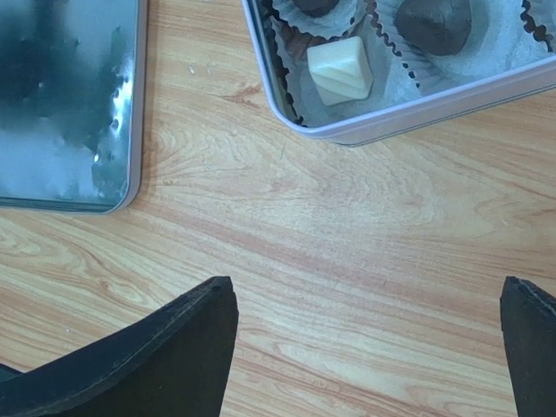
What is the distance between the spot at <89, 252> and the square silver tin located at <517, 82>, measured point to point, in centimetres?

about 26.8 cm

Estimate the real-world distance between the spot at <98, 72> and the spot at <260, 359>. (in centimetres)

about 19.4 cm

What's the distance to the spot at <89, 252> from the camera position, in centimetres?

about 37.2 cm

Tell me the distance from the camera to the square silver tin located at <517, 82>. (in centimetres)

about 22.5 cm

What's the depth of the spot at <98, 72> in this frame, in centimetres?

about 36.5 cm

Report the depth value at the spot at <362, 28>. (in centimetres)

about 26.6 cm

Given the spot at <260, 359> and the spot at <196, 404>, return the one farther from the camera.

the spot at <260, 359>

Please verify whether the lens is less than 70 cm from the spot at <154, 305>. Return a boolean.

true

